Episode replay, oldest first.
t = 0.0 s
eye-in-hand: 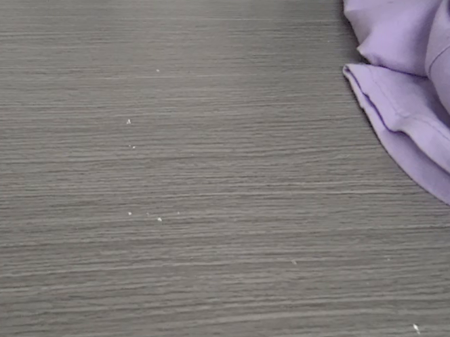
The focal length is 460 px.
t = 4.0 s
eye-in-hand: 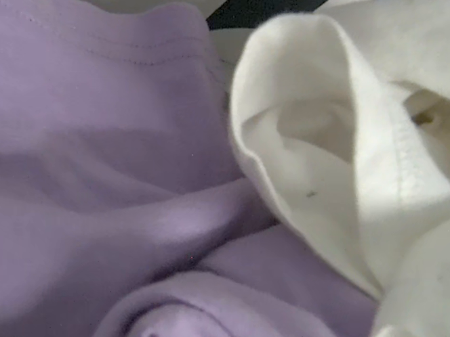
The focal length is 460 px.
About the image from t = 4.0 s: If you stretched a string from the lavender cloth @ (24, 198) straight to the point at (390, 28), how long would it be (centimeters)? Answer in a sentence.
In the real scene, the lavender cloth @ (24, 198) and the point at (390, 28) are separated by 10.7 cm, point to point.
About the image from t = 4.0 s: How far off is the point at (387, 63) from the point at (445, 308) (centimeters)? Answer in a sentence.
The Euclidean distance from the point at (445, 308) to the point at (387, 63) measures 6.7 cm.
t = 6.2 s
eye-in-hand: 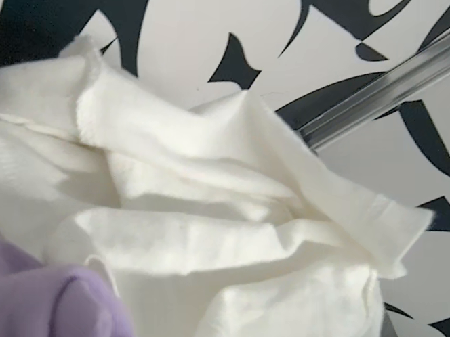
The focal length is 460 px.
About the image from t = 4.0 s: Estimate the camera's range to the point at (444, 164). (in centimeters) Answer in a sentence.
The z-distance from the camera to the point at (444, 164) is 13.9 cm.
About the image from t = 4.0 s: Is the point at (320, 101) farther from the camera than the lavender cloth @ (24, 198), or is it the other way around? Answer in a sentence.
Given the point at (320, 101) and the lavender cloth @ (24, 198), the farther one from the lens is the point at (320, 101).
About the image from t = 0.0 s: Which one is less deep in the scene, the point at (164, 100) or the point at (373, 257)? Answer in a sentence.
Comparing the point at (164, 100) with the point at (373, 257), the nearer to the camera is the point at (373, 257).
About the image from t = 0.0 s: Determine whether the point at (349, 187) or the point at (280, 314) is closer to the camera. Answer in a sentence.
Between the point at (349, 187) and the point at (280, 314), the one closer to the camera is the point at (280, 314).
